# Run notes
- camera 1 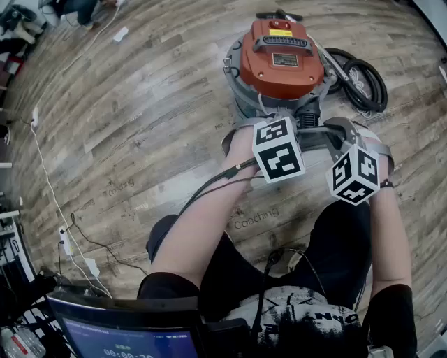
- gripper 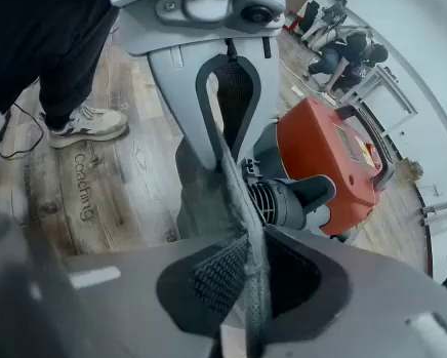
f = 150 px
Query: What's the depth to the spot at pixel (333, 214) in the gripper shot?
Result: Roughly 6.5 inches
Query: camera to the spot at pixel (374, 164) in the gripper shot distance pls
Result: Roughly 8.5 inches
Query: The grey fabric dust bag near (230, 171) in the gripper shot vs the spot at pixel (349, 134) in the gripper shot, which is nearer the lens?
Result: The grey fabric dust bag near (230, 171) in the gripper shot
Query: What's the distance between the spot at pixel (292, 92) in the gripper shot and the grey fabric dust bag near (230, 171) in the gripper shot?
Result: Roughly 52.9 inches
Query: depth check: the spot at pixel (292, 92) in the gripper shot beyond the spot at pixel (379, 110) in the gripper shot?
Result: No
